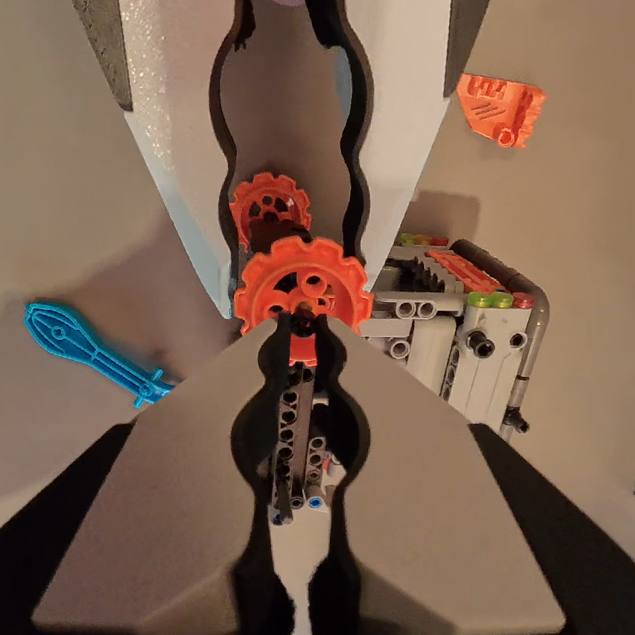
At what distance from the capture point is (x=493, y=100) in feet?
0.86

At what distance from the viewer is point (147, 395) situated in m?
0.29

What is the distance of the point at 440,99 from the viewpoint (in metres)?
0.14

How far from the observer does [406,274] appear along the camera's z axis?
0.731 ft

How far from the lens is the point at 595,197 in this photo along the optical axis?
0.28 m

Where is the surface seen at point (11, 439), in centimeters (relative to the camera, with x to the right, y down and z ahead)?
(-18.5, 7.6, 31.6)

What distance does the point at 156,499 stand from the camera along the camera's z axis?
7.6cm

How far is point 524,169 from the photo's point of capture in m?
0.28

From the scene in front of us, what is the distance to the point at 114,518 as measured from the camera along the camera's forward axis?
0.238 feet

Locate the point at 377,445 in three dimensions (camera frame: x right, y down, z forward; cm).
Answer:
(1.0, 2.2, 8.8)

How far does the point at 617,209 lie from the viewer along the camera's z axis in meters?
0.28
